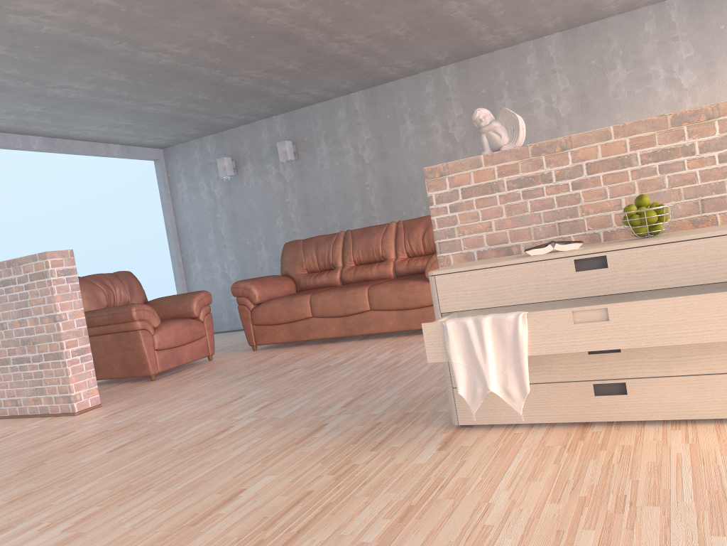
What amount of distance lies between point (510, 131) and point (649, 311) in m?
1.12

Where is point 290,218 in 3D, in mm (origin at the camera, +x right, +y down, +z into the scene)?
(-869, -643, 7449)

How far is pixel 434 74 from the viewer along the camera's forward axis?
6512 millimetres

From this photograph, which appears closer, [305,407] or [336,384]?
[305,407]

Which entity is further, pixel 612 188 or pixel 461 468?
pixel 612 188

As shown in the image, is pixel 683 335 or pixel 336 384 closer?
pixel 683 335

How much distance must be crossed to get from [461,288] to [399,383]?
1.19 m

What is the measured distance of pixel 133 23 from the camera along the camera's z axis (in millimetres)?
4182

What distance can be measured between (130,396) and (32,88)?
105 inches

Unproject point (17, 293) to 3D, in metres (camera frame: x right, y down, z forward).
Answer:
(-2.27, 0.13, 4.14)

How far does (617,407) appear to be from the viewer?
7.02 ft

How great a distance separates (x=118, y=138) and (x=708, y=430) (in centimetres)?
684

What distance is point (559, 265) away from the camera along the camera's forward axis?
2.17 meters

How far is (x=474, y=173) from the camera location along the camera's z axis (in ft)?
8.97

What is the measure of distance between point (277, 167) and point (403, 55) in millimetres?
2236

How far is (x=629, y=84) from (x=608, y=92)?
18 centimetres

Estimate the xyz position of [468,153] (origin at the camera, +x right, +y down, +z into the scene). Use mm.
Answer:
(1078, -1223, 6438)

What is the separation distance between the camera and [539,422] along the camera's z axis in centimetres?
226

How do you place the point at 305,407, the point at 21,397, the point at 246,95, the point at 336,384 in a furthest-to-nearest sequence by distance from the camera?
1. the point at 246,95
2. the point at 21,397
3. the point at 336,384
4. the point at 305,407

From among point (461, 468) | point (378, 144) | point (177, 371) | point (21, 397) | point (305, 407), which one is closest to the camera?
point (461, 468)

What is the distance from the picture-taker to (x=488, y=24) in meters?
5.38

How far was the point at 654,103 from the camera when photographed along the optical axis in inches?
223

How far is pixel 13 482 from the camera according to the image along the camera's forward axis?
2698 mm
